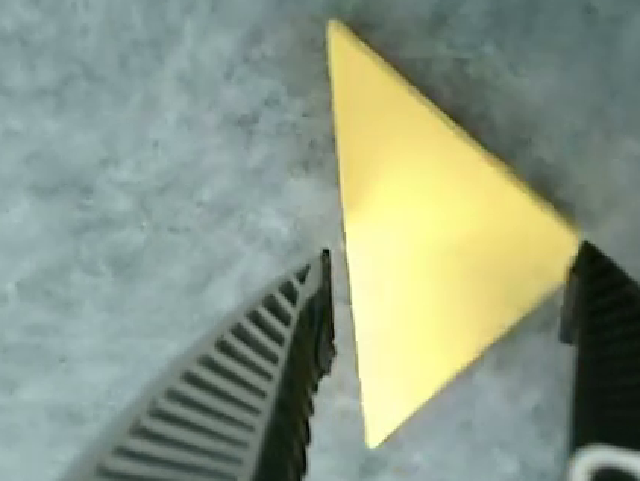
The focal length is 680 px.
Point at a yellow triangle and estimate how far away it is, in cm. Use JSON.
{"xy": [457, 251], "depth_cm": 13.2}
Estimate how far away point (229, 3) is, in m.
0.119
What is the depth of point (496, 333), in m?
0.140
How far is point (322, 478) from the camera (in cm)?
16.8
